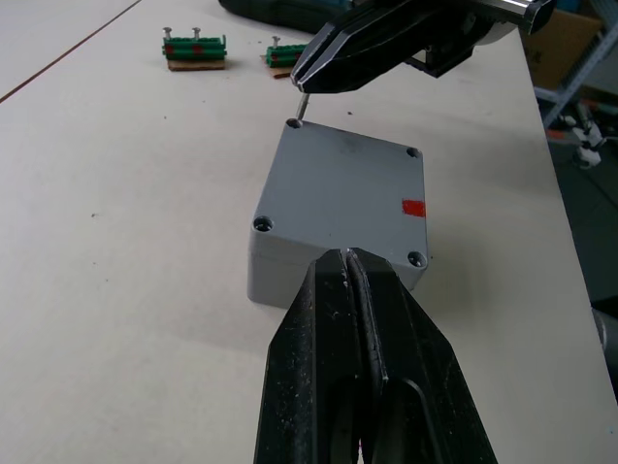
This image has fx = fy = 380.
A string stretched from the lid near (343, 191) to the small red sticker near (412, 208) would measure 1.2in.
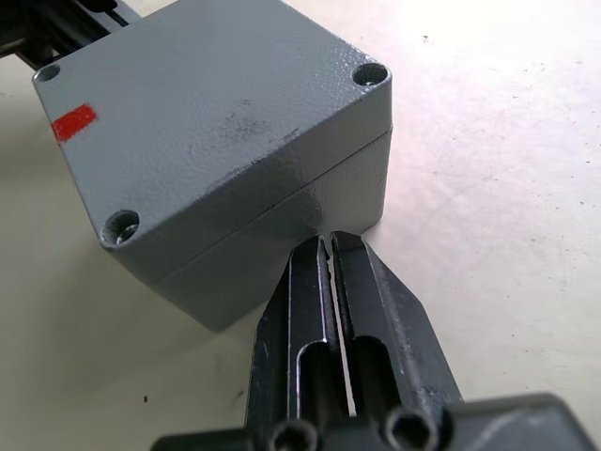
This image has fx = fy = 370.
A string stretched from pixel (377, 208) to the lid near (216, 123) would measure 2.2in.
